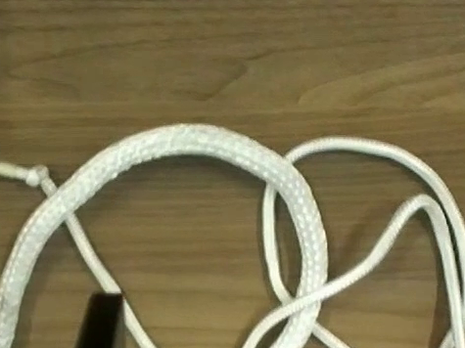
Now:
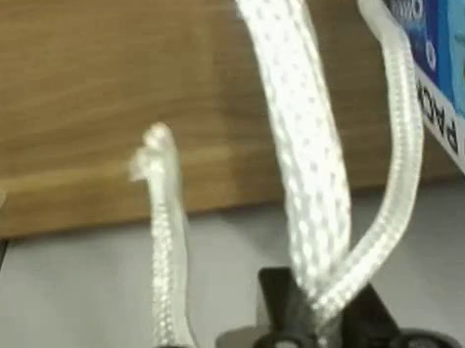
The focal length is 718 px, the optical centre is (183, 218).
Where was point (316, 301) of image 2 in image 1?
moved
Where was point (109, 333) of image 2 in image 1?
out of view
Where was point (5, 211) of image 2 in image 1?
out of view
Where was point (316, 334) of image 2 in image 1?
on the gripper
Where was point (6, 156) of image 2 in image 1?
out of view
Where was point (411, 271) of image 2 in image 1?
out of view
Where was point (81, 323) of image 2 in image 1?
out of view
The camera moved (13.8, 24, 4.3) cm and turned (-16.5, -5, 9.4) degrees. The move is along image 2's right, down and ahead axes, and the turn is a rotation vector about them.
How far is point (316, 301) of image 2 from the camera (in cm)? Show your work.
Match in image 1: it moved, so can't triangulate
Depth ≈ 15.0 cm
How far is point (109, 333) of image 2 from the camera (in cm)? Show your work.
Match in image 1: out of view, so can't triangulate
Depth ≈ 51.4 cm
